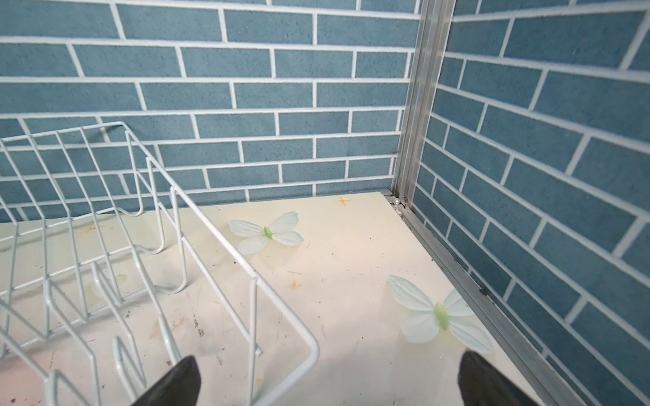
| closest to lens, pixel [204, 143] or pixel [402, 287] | pixel [402, 287] |
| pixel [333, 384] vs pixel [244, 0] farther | pixel [244, 0] |
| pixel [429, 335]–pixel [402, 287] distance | 5.9 cm |
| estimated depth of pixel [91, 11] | 32.7 cm |
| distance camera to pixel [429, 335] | 24.9 cm |
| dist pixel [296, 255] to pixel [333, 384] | 15.7 cm |
